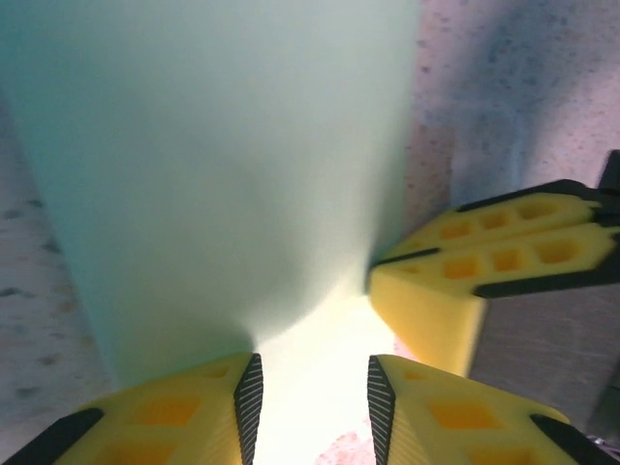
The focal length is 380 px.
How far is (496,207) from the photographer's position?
0.12m

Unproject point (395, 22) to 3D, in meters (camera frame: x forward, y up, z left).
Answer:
(0.095, 0.053, -0.022)

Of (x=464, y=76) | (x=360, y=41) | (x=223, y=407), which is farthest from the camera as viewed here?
(x=464, y=76)

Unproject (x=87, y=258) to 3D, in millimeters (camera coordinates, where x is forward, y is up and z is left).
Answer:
(70, -5, 41)

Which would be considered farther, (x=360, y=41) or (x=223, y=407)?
(x=360, y=41)

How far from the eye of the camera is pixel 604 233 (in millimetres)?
92

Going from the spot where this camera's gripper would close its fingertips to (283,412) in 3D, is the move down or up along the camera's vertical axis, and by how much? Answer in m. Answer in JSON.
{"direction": "down", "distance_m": 0.025}

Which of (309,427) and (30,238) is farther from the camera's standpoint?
(309,427)

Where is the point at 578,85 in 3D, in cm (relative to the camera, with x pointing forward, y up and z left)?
(17.2, 6.8, -12.4)

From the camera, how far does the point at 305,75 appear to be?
8.4 cm

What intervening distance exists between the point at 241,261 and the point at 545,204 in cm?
9.3

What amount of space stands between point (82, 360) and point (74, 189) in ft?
0.12

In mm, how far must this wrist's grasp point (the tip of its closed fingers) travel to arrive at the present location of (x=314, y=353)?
28

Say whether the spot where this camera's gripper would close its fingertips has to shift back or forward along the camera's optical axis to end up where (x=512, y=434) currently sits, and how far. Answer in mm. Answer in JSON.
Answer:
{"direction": "back", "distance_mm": 38}

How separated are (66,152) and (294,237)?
2.12 inches

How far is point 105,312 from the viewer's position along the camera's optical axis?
2.96 inches

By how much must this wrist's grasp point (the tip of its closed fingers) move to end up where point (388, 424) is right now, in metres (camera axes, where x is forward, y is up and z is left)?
(-0.022, -0.002, -0.014)

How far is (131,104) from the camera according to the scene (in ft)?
0.21

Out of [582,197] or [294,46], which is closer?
[294,46]

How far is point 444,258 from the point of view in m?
0.11

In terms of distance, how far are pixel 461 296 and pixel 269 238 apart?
0.161 feet

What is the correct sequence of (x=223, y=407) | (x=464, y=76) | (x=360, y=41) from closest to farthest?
1. (x=223, y=407)
2. (x=360, y=41)
3. (x=464, y=76)

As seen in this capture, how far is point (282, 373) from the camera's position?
0.12 meters

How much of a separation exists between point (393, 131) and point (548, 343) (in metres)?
0.07

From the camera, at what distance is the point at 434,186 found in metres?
0.13

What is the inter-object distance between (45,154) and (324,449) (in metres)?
0.14

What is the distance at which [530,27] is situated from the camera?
0.13 m
